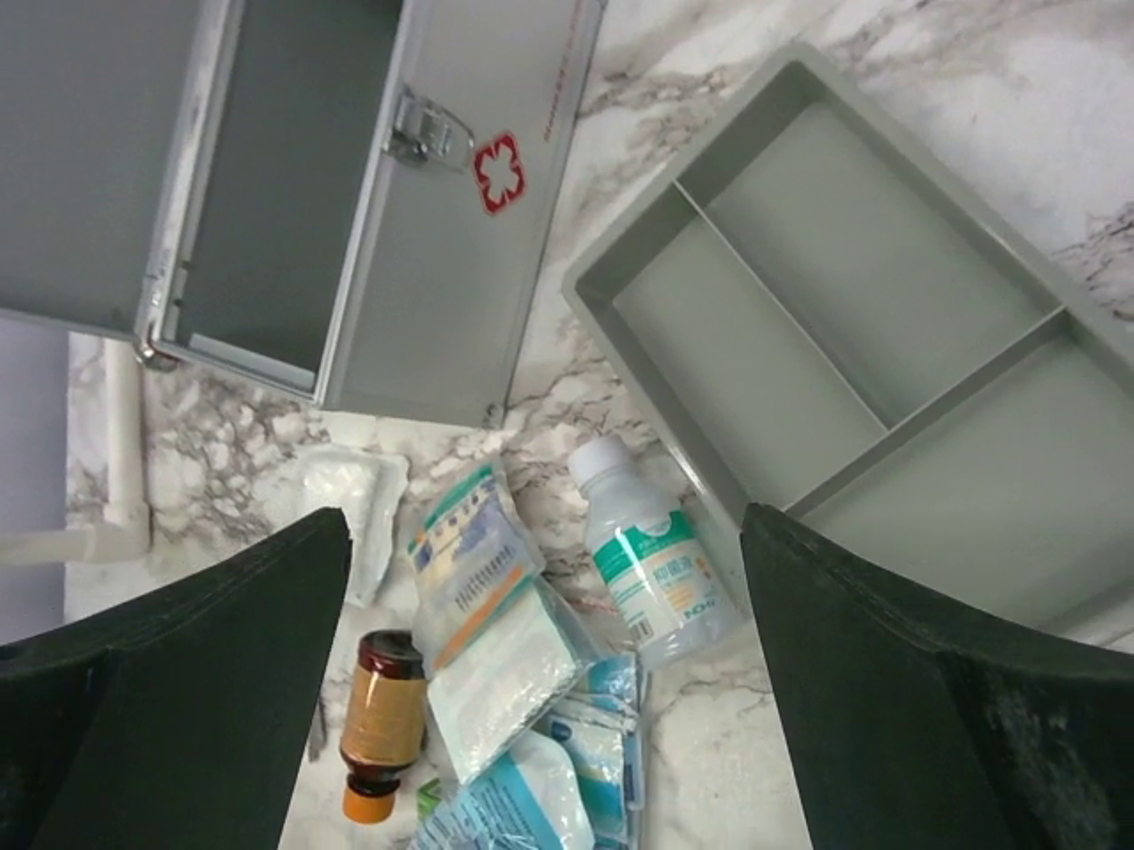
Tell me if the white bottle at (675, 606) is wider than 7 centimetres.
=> No.
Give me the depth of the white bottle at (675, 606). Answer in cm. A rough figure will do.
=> Around 27 centimetres.
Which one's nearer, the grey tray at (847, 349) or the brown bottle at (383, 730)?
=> The grey tray.
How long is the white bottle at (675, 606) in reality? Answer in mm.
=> Roughly 98 millimetres at its longest.
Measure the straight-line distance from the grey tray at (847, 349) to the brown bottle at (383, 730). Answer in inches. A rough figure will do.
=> The distance is about 12 inches.
